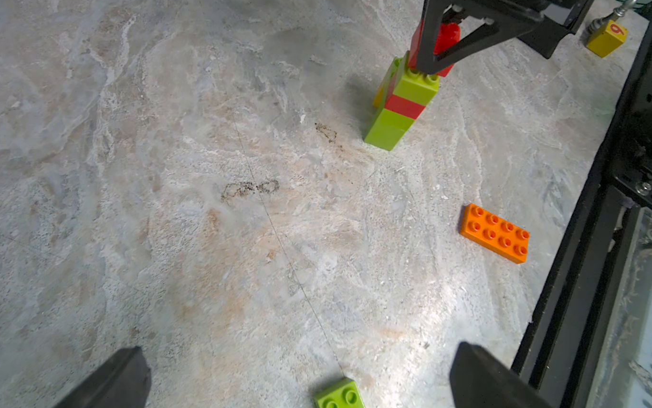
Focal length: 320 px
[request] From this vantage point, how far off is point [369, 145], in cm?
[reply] 34.7
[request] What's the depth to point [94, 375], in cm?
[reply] 7.9
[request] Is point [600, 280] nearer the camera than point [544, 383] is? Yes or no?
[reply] No.
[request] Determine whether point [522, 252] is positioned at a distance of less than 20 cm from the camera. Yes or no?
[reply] No.
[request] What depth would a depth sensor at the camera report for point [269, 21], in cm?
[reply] 37.4
